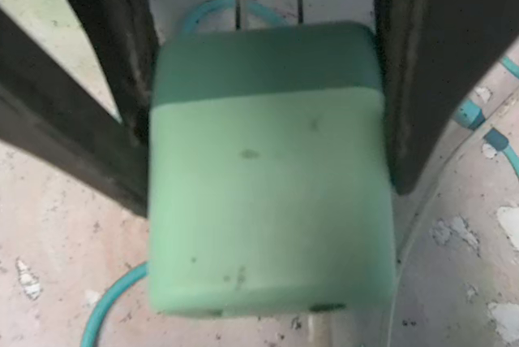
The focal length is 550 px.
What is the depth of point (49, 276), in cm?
16.2
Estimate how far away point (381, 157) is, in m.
0.085
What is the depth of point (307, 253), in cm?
8.1
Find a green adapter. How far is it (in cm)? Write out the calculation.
Position in the image: (272, 193)
Opposite edges: (150, 175), (386, 165)
Span in the image = √((386 − 150)² + (175 − 165)²) = 236 px
Real span ≈ 3.7 cm
Depth = focal length × real span ÷ span in the image = 550 × 3.7 ÷ 236 = 8.6 cm
